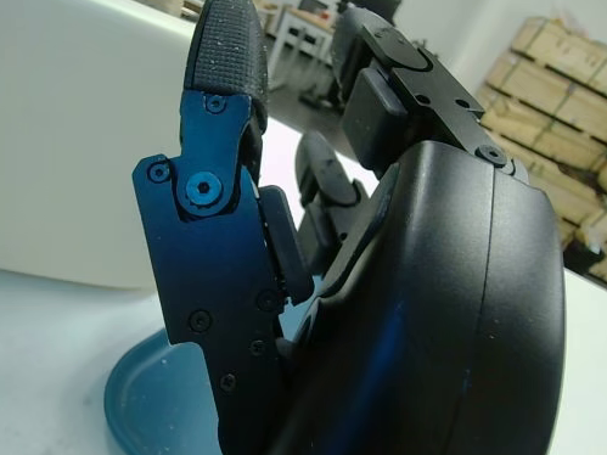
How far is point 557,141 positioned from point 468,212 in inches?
138.59

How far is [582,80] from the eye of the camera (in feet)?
8.901

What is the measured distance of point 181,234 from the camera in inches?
2.72

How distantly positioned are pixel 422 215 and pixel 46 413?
196mm

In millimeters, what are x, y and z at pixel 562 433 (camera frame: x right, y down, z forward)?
(219, 174, 304)

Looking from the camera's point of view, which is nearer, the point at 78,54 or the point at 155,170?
the point at 155,170

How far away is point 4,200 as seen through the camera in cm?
18.2

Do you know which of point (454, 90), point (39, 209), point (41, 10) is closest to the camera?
point (454, 90)

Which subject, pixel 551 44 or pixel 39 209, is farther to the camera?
pixel 551 44

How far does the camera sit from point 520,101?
2.922 m

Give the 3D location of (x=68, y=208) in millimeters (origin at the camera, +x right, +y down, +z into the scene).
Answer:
(-122, -10, 191)

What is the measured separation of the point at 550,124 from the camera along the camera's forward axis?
2875 millimetres

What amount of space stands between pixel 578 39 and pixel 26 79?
11.704 feet

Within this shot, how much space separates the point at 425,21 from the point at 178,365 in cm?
376.7

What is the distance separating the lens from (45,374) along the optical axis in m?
0.182

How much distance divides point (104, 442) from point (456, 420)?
0.592 ft

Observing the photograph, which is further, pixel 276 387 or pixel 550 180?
pixel 550 180

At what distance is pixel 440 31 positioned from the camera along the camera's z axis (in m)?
3.211

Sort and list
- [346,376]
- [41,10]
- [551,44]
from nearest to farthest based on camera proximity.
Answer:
[346,376], [41,10], [551,44]

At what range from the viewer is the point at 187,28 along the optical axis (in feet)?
0.505

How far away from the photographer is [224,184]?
0.229ft

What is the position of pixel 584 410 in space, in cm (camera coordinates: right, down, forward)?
(26.6, 17.4, 34.1)

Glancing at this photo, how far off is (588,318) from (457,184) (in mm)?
589
